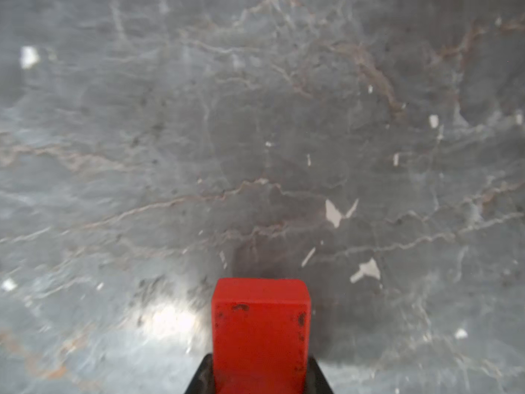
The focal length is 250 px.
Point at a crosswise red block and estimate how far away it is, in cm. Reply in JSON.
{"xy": [260, 309], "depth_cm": 7.7}
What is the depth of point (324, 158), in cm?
8.9
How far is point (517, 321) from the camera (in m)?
0.10
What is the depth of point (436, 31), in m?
0.08
